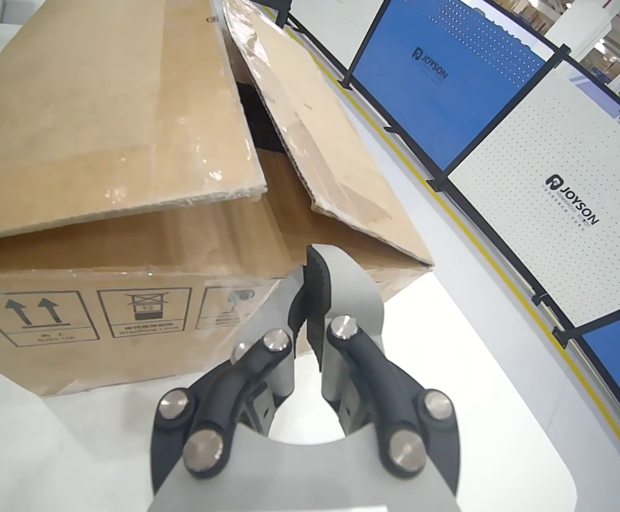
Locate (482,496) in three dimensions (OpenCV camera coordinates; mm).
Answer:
(183, 257, 274)

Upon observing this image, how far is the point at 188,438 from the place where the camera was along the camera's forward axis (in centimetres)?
6.7

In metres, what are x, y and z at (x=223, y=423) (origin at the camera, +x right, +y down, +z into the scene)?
(-0.020, 0.040, 0.064)

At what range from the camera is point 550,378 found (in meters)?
1.48

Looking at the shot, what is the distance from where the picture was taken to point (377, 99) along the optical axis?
2.63 meters

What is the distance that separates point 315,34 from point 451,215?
2.47 metres

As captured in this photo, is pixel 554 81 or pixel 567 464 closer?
pixel 567 464

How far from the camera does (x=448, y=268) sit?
1.62 meters

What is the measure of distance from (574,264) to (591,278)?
0.12 metres

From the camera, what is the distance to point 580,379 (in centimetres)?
163.2

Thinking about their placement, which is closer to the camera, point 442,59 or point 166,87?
point 166,87

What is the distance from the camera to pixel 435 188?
2.22 metres

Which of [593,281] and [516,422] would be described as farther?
[593,281]

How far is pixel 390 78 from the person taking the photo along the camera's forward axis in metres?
2.48

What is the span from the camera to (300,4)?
9.443 ft

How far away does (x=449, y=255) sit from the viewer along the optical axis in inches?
67.74

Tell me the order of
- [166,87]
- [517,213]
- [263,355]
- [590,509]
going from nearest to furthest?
1. [263,355]
2. [166,87]
3. [590,509]
4. [517,213]

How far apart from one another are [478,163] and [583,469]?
6.443ft

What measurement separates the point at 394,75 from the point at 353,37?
0.60 metres

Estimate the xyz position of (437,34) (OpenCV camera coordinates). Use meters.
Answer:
(1.021, -1.780, 2.076)

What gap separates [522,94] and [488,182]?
0.64 m

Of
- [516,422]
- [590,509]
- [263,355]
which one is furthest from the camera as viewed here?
[590,509]

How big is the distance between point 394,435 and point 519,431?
428 mm
